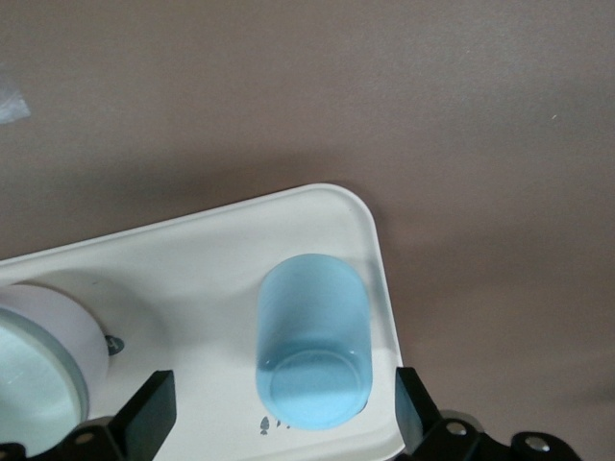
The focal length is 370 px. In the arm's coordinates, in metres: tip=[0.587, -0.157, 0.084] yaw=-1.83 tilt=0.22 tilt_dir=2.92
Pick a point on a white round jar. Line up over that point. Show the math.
White round jar: pixel (39, 346)
Where the gripper would land: (287, 372)
Error right in the picture ≈ -0.133 m
Error up in the picture ≈ -0.005 m (measured parallel to the ground, though from here the point appears above the landing spot)
Picture right, in the arm's axes = (cos(yaw), sin(yaw)) = (cos(-1.83), sin(-1.83)) = (-0.256, -0.967)
Picture up, in the arm's axes = (-sin(yaw), cos(yaw)) = (0.967, -0.256)
Move = error right * picture right + error up * picture up = -0.133 * (-0.256, -0.967) + (-0.005) * (0.967, -0.256) = (0.029, 0.130) m
Target = tip + move = (0.587, -0.157) + (0.029, 0.130) = (0.616, -0.027) m
Distance to move = sqrt(0.029^2 + 0.130^2) = 0.133 m
Lined up before moving (within 0.02 m)? 0.133 >= 0.02, so no
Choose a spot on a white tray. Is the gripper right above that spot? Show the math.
White tray: pixel (192, 270)
Where the gripper would land: (287, 372)
Error right in the picture ≈ -0.066 m
Error up in the picture ≈ 0.012 m
Picture right, in the arm's axes = (cos(yaw), sin(yaw)) = (cos(-1.83), sin(-1.83)) = (-0.256, -0.967)
Picture up, in the arm's axes = (-sin(yaw), cos(yaw)) = (0.967, -0.256)
Move = error right * picture right + error up * picture up = -0.066 * (-0.256, -0.967) + 0.012 * (0.967, -0.256) = (0.029, 0.061) m
Target = tip + move = (0.587, -0.157) + (0.029, 0.061) = (0.616, -0.096) m
Distance to move = sqrt(0.029^2 + 0.061^2) = 0.068 m
Lined up (within 0.02 m)? 0.068 >= 0.02, so no
